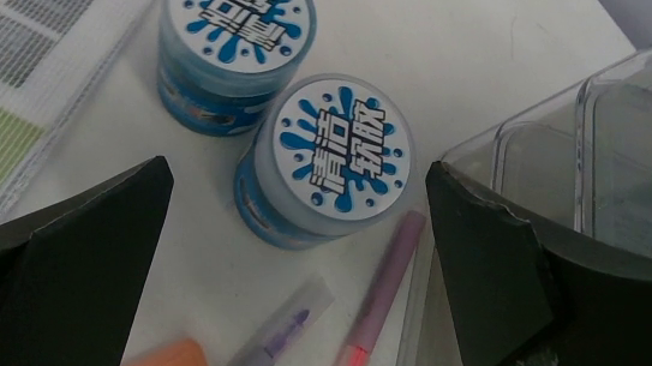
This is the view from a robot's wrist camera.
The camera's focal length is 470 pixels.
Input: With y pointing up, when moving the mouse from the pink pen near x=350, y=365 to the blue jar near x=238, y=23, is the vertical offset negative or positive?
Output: Positive.
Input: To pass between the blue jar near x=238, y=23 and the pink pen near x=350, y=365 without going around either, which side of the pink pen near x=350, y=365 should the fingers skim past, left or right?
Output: Left.
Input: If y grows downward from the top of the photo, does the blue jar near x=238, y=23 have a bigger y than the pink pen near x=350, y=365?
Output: No.
